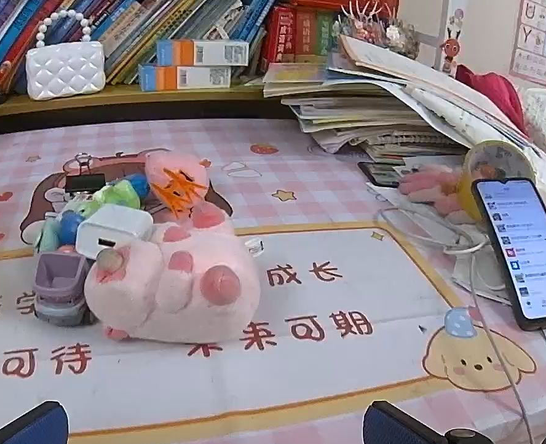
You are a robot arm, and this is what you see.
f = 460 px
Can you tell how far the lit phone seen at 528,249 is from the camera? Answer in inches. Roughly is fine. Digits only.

15

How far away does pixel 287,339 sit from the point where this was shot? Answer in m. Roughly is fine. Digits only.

0.30

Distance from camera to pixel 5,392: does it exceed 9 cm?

yes

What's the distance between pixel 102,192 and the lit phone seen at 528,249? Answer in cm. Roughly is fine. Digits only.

38

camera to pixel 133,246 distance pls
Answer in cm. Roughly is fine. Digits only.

27

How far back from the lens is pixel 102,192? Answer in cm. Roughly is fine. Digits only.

37

